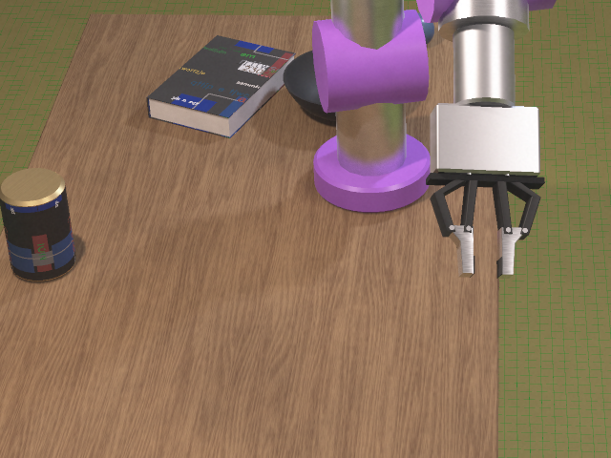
- Is the can seen at x=37, y=224 located more distant from the camera compared to pixel x=243, y=103? Answer yes or no.
- no
- Is the book seen at x=221, y=87 located more distant from the camera compared to pixel x=13, y=155? Answer yes or no.
- no
- Is pixel x=188, y=105 located more distant from the camera compared to pixel x=424, y=6? Answer yes or no.
- yes
- Is pixel x=349, y=225 located more distant from the camera compared to pixel x=480, y=425? Answer yes or no.
- yes
- Please report the distance between the lens and pixel x=442, y=194.
- approx. 1.50 metres
- Find the real distance, not the image one, between pixel x=424, y=6 and the can seen at x=37, y=224.
- approx. 0.54 metres
